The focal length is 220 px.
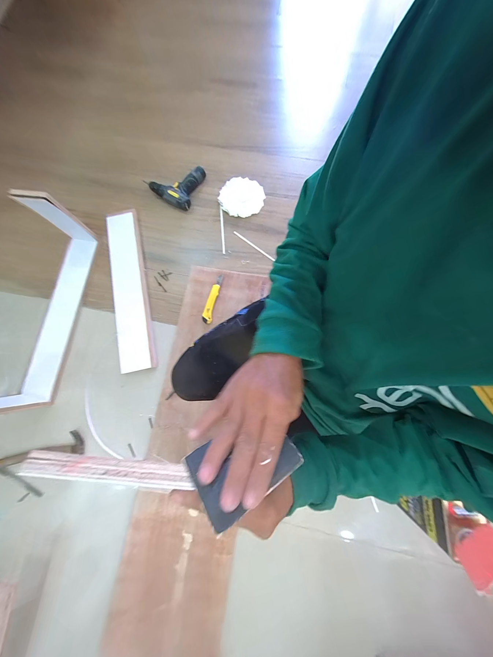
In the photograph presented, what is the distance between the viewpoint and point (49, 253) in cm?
88.2

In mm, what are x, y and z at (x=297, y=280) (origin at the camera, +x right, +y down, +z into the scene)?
(72, -68, 307)

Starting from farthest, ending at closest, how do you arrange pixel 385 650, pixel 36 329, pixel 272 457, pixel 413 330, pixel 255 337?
pixel 36 329 > pixel 385 650 > pixel 255 337 > pixel 413 330 > pixel 272 457

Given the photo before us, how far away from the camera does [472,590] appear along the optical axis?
0.699 metres

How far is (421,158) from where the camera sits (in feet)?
0.529

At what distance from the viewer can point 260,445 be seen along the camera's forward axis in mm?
201

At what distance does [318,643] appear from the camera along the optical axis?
0.643 m

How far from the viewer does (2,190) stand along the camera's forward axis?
35.95 inches

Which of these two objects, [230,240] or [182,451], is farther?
[230,240]

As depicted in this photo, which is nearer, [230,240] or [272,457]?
[272,457]

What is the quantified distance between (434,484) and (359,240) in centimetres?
28.6

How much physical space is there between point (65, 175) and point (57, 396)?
91.6cm

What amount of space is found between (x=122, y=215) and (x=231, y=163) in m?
0.492

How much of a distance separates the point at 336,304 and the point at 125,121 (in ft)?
3.822

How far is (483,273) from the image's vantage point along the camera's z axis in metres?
0.149

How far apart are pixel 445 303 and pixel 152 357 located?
78.3cm

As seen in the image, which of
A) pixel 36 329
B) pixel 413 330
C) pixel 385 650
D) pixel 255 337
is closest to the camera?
pixel 413 330

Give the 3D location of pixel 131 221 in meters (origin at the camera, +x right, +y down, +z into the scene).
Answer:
(-0.459, -0.428, 0.866)

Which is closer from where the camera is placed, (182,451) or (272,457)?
(272,457)

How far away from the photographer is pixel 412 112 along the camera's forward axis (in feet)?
0.516

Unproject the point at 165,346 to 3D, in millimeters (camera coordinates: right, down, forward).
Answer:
(-295, 67, 786)

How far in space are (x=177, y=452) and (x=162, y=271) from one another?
2.106ft

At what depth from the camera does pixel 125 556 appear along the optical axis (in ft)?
2.147
